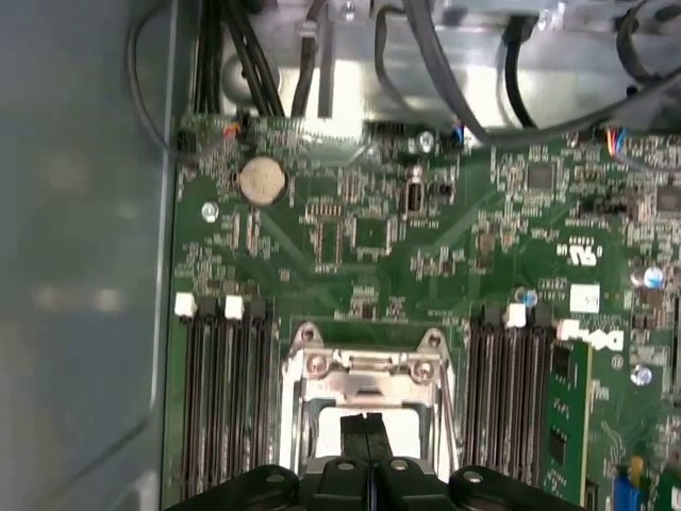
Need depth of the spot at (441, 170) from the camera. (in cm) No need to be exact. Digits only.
19
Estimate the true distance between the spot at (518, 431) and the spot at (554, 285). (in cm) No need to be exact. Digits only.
7
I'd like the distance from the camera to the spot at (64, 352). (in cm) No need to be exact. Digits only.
12
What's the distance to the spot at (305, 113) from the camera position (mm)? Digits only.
203
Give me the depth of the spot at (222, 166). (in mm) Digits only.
189
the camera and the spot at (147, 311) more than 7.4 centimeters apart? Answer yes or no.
yes
